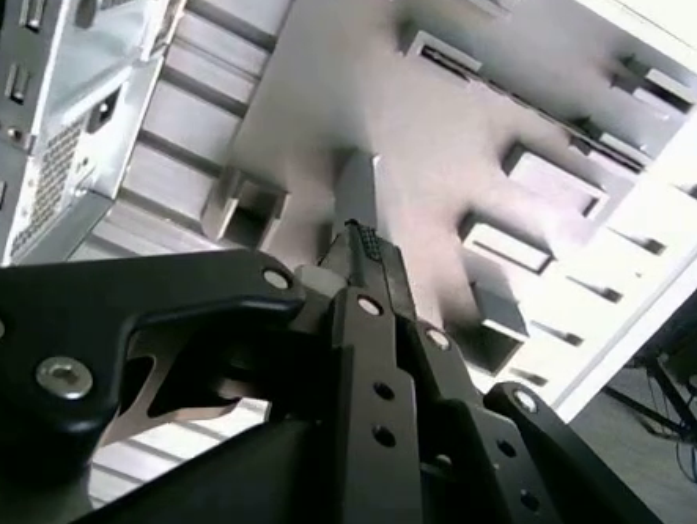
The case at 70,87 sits 199 mm from the camera.
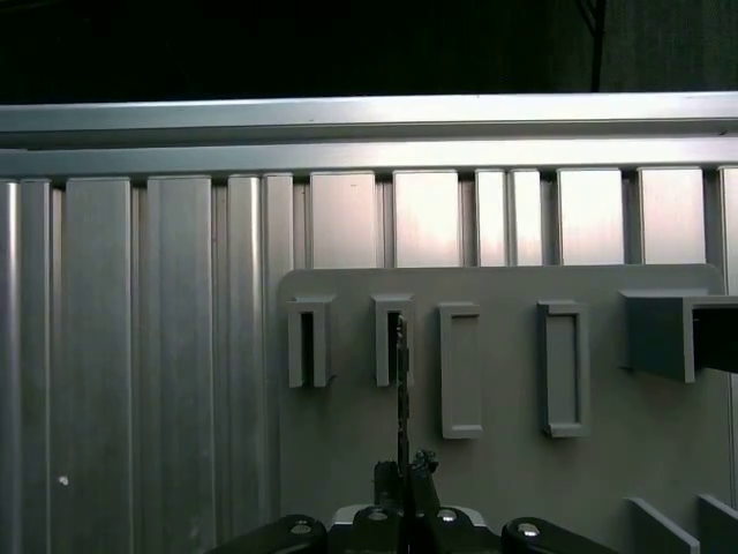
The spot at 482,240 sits 216 mm from the camera.
